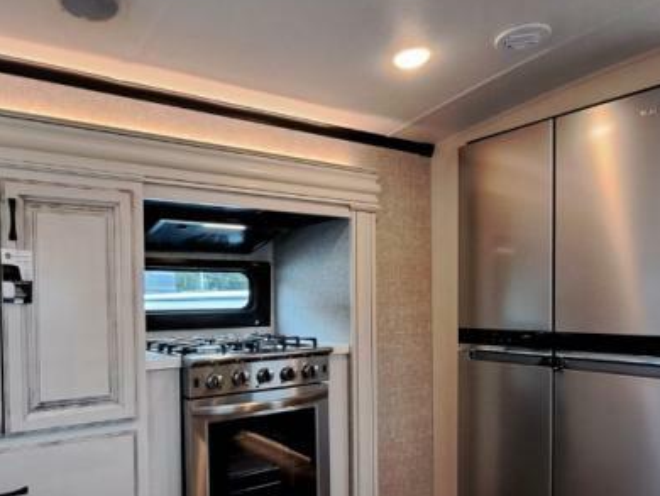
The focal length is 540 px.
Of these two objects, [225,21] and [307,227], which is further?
[307,227]

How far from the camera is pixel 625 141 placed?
2216 millimetres

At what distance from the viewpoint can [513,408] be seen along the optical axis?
2.47m

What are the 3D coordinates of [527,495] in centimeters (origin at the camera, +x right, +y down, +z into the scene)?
(89, 113, 237)

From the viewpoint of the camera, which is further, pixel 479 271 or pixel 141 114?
pixel 479 271

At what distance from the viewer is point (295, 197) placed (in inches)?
96.6

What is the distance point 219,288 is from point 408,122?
4.18ft

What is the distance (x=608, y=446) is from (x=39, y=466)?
213cm

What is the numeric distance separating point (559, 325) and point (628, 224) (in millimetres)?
476

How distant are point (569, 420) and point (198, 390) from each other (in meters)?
1.55

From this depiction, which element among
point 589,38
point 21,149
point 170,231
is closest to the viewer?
point 21,149

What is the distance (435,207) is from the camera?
10.1 feet

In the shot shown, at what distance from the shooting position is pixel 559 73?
2.40 metres

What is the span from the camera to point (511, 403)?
248 cm

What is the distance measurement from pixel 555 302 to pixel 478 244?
490 millimetres

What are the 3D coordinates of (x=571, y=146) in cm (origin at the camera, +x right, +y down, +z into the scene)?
(98, -39, 237)

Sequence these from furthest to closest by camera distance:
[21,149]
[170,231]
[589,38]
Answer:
[170,231] → [589,38] → [21,149]

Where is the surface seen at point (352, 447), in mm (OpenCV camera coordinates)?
(108, 986, 2522)

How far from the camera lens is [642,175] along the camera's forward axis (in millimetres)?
2159

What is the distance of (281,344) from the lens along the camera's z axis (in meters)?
2.55

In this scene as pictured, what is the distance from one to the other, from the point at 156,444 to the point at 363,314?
3.75 feet

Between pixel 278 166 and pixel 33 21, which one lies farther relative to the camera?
pixel 278 166

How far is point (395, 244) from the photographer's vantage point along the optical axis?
9.50 ft
